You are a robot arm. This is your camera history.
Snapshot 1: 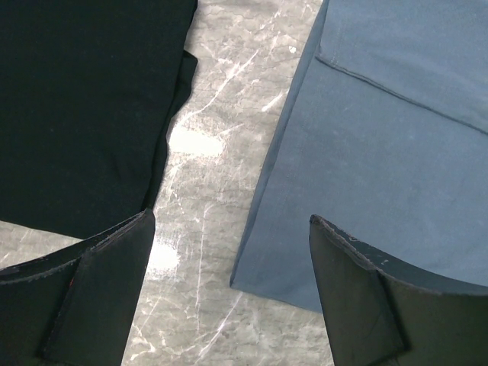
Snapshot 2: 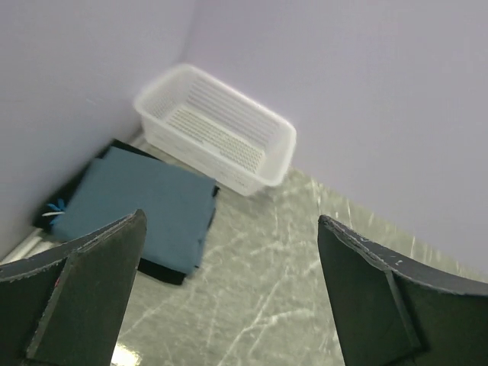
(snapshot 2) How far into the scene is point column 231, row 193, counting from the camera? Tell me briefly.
I'd say 0.693 m.

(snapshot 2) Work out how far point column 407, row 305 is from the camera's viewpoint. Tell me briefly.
0.067 m.

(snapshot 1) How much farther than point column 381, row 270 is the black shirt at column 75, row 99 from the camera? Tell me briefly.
By about 0.165 m.

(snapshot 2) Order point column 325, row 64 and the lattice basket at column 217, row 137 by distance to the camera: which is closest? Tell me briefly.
Point column 325, row 64.

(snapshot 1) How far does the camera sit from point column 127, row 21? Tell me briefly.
Looks like 0.248 m.

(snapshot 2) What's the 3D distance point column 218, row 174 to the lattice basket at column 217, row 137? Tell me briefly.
It's about 0.167 m.

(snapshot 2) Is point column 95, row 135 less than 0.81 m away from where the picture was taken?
Yes

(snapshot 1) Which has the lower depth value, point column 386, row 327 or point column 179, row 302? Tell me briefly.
Point column 386, row 327, by the look of it.

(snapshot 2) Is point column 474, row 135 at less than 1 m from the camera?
Yes

